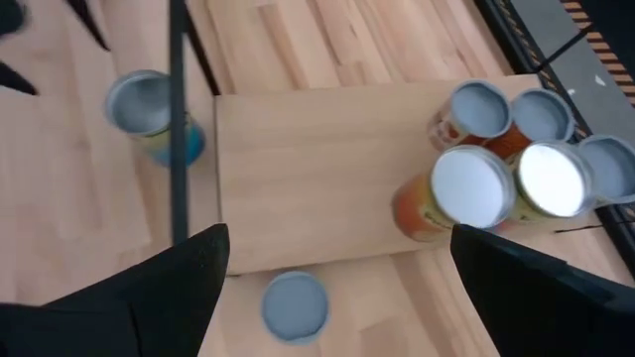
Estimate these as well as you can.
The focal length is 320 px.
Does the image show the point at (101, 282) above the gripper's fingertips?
No.
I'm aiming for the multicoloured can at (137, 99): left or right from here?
Left.
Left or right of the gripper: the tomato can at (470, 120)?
Right.
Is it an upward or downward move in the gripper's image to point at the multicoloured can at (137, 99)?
Up.
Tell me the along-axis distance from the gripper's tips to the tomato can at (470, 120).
23.2 cm.
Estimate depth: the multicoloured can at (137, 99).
30.2 cm.
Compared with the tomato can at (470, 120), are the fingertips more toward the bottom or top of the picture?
Bottom.
